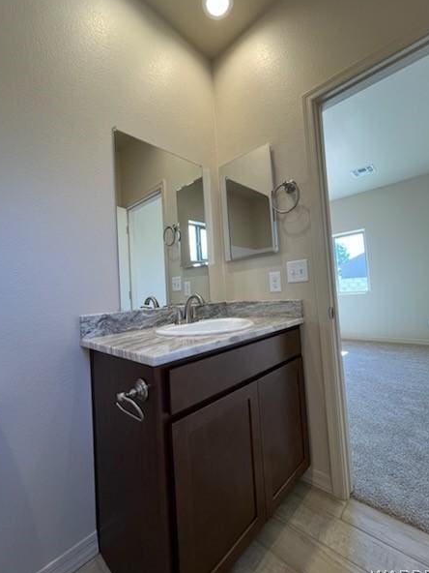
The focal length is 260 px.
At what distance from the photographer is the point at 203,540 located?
2.68 ft

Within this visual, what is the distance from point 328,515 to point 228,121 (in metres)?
2.32

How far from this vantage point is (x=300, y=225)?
1.42 m

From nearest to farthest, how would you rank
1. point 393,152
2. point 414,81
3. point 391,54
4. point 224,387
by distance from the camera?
point 224,387, point 391,54, point 414,81, point 393,152

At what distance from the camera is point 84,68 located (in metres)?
1.22

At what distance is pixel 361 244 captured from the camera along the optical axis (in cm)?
483

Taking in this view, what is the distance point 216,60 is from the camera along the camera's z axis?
73.5 inches

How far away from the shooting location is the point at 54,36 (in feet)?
3.72

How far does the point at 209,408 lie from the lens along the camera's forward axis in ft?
2.82

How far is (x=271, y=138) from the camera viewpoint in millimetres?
1552

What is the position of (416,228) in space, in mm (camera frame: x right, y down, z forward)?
(3317, -946, 4224)

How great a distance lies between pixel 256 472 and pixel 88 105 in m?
1.76

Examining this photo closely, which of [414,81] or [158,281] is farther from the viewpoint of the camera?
[414,81]

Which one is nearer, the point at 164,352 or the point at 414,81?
the point at 164,352

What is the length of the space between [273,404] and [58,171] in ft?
4.52

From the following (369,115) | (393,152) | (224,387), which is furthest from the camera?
(393,152)

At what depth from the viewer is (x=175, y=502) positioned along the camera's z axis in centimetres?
75

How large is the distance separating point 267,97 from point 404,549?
2.29 metres

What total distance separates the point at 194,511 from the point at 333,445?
0.85 m

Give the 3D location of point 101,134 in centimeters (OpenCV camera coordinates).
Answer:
(-54, -74, 127)

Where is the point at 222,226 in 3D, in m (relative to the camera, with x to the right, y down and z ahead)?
(0.06, -0.43, 1.85)

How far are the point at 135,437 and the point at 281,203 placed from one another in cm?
133

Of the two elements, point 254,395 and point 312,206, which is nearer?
point 254,395
